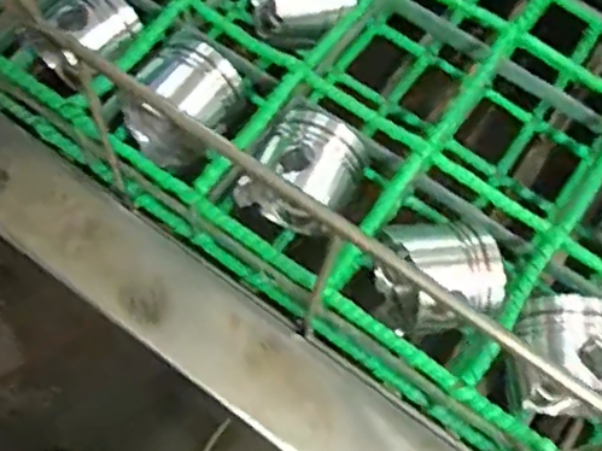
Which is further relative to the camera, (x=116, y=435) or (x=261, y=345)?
(x=116, y=435)

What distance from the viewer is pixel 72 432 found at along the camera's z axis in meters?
1.208

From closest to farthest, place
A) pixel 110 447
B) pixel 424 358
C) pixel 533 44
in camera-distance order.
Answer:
pixel 424 358 < pixel 533 44 < pixel 110 447

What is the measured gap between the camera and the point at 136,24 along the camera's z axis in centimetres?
68.9

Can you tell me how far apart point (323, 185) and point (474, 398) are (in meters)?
0.212

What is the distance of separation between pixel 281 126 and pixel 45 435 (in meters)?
0.813

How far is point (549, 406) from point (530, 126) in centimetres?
28.6

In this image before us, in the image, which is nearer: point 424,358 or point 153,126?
point 424,358

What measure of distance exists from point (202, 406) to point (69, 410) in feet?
0.730

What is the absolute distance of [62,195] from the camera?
26.00 inches

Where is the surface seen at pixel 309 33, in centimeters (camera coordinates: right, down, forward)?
(0.8, -18.7, 70.8)

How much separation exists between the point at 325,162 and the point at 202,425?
0.751 metres

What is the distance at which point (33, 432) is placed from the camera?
1192 mm

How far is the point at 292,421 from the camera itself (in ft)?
1.974

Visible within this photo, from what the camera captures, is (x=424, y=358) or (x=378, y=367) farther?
(x=378, y=367)

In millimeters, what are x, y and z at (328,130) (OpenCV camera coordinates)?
(25, -85, 655)

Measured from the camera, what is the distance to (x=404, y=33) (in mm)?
796

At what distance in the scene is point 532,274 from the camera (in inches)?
23.17

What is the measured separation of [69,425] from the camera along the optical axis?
120.8 centimetres

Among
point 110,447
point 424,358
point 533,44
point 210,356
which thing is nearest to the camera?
point 424,358

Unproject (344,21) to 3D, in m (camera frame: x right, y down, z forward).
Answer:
(0.041, -0.194, 0.694)

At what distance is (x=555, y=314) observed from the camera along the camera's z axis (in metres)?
0.597
